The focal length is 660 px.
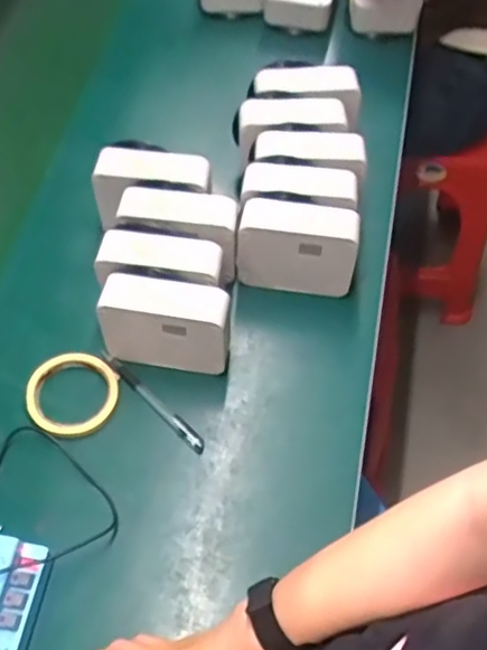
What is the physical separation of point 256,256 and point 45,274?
0.782 ft

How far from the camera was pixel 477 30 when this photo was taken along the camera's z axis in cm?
109.9

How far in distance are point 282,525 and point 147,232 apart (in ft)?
1.088

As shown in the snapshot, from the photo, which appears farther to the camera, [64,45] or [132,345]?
[64,45]

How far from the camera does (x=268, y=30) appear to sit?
1034 millimetres

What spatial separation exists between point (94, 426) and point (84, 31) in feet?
2.186

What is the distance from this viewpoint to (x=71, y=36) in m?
1.035

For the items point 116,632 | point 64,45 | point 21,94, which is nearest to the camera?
point 116,632

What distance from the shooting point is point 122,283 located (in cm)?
65.0

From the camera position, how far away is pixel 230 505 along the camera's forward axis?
628 millimetres

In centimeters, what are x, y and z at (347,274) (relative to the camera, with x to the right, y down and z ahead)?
(11.4, -5.3, 72.8)

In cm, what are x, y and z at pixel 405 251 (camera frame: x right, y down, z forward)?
(37.4, -16.7, 154.1)

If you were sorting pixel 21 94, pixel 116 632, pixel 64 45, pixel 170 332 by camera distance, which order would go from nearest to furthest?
pixel 116 632 → pixel 170 332 → pixel 21 94 → pixel 64 45

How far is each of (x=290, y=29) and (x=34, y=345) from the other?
0.624 meters

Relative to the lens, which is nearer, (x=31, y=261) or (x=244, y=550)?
(x=244, y=550)

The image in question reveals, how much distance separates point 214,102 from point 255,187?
0.382 meters

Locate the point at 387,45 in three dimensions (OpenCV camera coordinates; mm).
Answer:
(219, -419, 1052)

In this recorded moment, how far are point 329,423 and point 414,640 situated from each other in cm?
35.2

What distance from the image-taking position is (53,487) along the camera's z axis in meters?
0.633

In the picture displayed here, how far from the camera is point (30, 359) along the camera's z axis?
72.0 centimetres

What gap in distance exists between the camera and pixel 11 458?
2.117ft

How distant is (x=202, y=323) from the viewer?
62.9 centimetres

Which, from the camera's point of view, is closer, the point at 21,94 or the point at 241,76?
the point at 21,94
